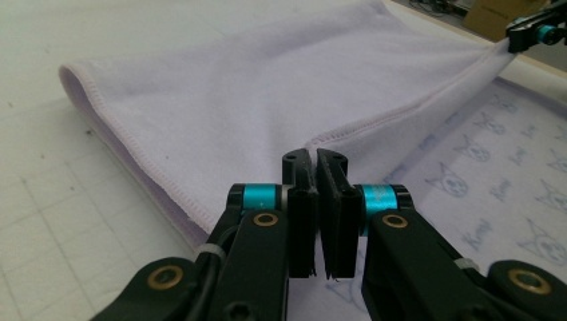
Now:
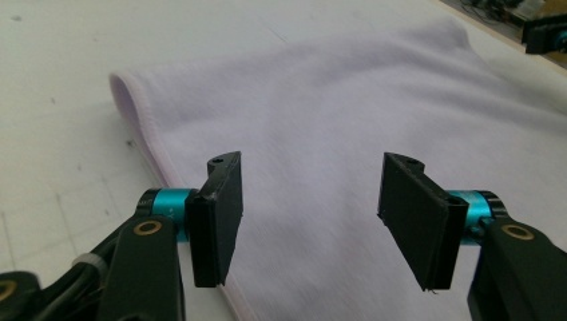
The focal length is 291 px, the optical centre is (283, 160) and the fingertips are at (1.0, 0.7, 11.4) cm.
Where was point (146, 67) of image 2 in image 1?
[94, 59]
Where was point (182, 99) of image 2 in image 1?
[130, 81]
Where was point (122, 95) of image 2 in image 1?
[73, 86]
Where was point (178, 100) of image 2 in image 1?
[126, 83]
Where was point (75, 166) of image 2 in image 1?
[38, 155]
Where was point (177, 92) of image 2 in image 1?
[124, 76]
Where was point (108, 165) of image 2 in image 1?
[70, 151]
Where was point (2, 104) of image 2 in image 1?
out of view
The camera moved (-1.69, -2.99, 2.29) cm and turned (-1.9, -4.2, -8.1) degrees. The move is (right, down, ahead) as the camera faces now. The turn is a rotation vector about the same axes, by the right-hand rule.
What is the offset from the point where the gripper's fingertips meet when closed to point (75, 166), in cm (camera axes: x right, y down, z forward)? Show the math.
Match in image 1: (38, 155)
Lens distortion: small
Without the rotation = (38, 155) rotated by (1.9, 4.2, 8.1) degrees = (75, 115)
Shift in y = 115 - 166 = -51 px
Pixels from centre = 115 - 160 = -45 px
Depth = (focal length · move down - pixels from centre · move ahead) / shift = (291 · (-2.99) - (-45) · 2.29) / (-51) = (-870.09 - (-103.05)) / (-51) = -767.04 / (-51) = 15.0 cm
Right of the camera = (x - centre x) · depth / focal length = (75 - 283) · 15.0 / 291 = -10.7 cm
Down from the camera = (y - centre y) · depth / focal length = (166 - 160) · 15.0 / 291 = 0.3 cm
From the fingertips = (right, down, depth) - fingertips = (-10.7, 0.3, 15.0) - (1.0, 0.7, 11.4) = (-11.7, -0.4, 3.6) cm
Between the fingers? no
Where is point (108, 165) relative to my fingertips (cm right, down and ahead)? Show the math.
Match in image 1: (70, 151)
Lens distortion: small
Without the rotation = (70, 151) rotated by (1.9, 4.2, 8.1) degrees = (104, 115)
Shift in y = 115 - 165 = -50 px
Pixels from centre = 115 - 160 = -45 px
Depth = (focal length · move down - pixels from centre · move ahead) / shift = (291 · (-2.99) - (-45) · 2.29) / (-50) = (-870.09 - (-103.05)) / (-50) = -767.04 / (-50) = 15.3 cm
Right of the camera = (x - centre x) · depth / focal length = (108 - 283) · 15.3 / 291 = -9.2 cm
Down from the camera = (y - centre y) · depth / focal length = (165 - 160) · 15.3 / 291 = 0.3 cm
From the fingertips = (right, down, depth) - fingertips = (-9.2, 0.3, 15.3) - (1.0, 0.7, 11.4) = (-10.2, -0.4, 3.9) cm
Between the fingers? no
